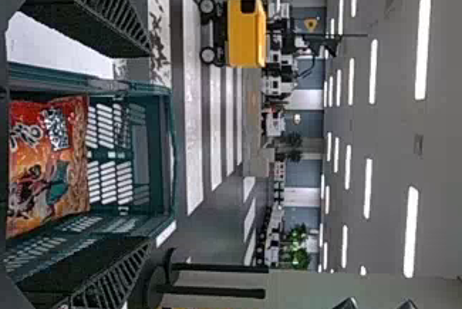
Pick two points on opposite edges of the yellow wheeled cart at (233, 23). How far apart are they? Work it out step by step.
Actual size ≈ 70.4 cm
Edge pixels: (233, 0), (233, 66)
Size in pixels = 66 - 0 = 66 px
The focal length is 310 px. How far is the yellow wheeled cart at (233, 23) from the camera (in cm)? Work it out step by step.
Distance = focal length * actual size / size in pixels = 310 * 70.4 / 66 = 330.7 cm
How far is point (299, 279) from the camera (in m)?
2.905
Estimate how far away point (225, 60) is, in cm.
369.0
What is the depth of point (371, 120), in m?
6.266
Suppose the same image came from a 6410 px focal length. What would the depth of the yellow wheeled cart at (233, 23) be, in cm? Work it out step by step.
Distance = focal length * actual size / size in pixels = 6410 * 70.4 / 66 = 6837.3 cm
